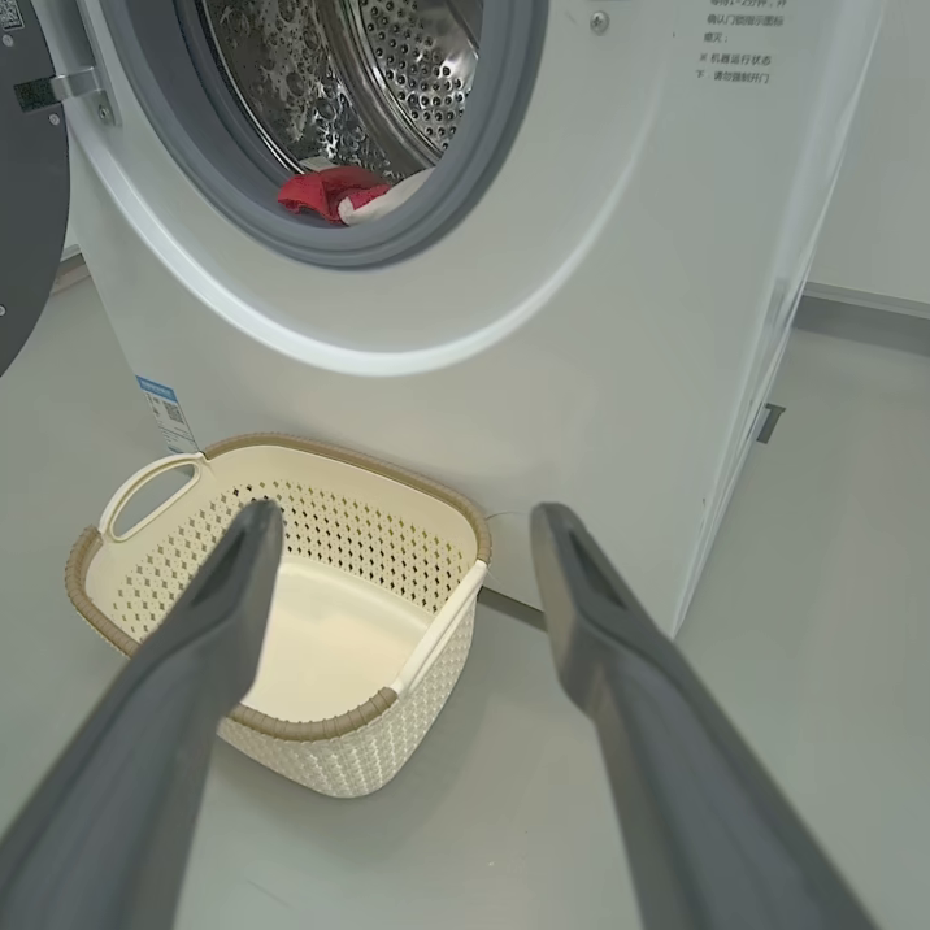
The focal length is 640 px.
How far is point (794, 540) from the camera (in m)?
0.579
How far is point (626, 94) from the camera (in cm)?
29.3
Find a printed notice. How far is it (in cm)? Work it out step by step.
Pixel: (754, 42)
Edge pixels: (704, 32), (776, 42)
Size in the image = √((776 − 704)² + (42 − 32)²) = 73 px
Actual size ≈ 2.8 cm
Depth = focal length × actual size ÷ size in the image = 640 × 2.8 ÷ 73 = 24.5 cm
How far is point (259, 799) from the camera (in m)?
0.450
